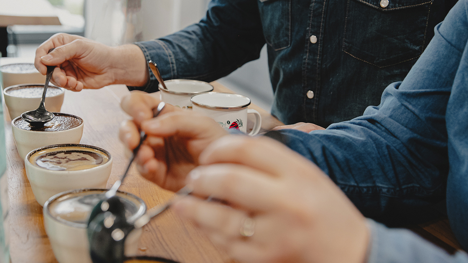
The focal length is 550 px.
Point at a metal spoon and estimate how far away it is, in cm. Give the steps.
Location: (41, 110)
Endpoints: (35, 125), (53, 49)
Size in the image = sqrt((53 - 35)^2 + (125 - 49)^2) = 78 px
Real size ≈ 10.7 cm
Distance from the camera = focal length * real size / size in the image = 550 * 10.7 / 78 = 75.4 cm
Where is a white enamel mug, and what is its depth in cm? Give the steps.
Location: (227, 110)
Endpoints: (191, 97), (260, 123)
Size in the image = sqrt((260 - 191)^2 + (123 - 97)^2) = 74 px
Real size ≈ 10.2 cm
Distance from the camera = focal length * real size / size in the image = 550 * 10.2 / 74 = 75.8 cm
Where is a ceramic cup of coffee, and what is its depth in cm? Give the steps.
Location: (66, 168)
Endpoints: (26, 174), (113, 162)
Size in the image = sqrt((113 - 26)^2 + (174 - 162)^2) = 88 px
Real size ≈ 9.6 cm
Distance from the camera = focal length * real size / size in the image = 550 * 9.6 / 88 = 60.0 cm
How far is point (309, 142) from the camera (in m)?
0.63
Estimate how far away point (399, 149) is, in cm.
64.4
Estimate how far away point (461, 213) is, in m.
0.56
